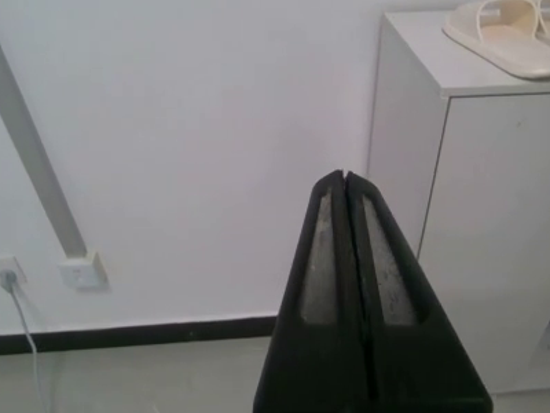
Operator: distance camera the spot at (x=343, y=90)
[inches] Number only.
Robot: 27
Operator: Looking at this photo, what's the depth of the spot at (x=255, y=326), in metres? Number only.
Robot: 0.97
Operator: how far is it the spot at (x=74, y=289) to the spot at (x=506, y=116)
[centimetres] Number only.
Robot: 80
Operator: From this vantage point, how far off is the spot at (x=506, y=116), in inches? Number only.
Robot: 17
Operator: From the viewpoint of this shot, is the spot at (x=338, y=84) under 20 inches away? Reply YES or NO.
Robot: NO
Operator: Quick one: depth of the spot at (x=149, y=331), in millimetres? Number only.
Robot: 950
